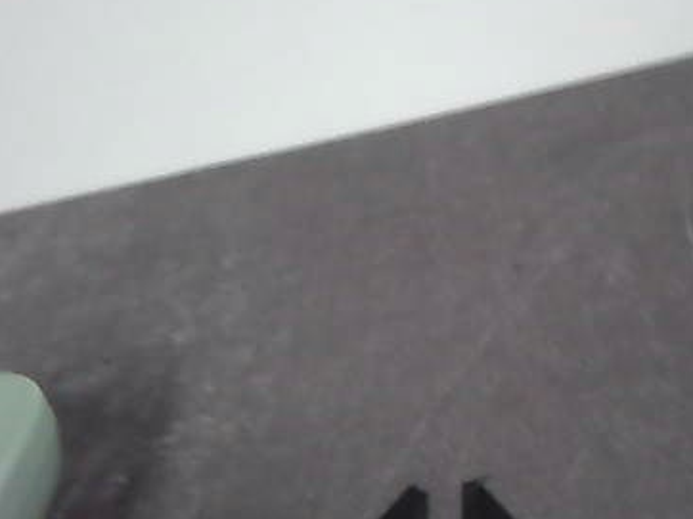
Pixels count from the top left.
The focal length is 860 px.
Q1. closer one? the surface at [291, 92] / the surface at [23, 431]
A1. I'd say the surface at [23, 431].

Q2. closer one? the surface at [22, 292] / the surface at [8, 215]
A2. I'd say the surface at [22, 292].

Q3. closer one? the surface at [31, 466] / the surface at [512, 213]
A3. I'd say the surface at [31, 466].

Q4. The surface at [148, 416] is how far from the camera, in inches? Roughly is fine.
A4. Estimated at 17 inches.

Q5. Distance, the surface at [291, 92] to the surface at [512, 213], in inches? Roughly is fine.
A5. Estimated: 10 inches.

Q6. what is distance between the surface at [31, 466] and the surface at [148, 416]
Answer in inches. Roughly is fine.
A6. I get 4 inches.

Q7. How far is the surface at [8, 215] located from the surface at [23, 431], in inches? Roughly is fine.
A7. Around 18 inches, point to point.

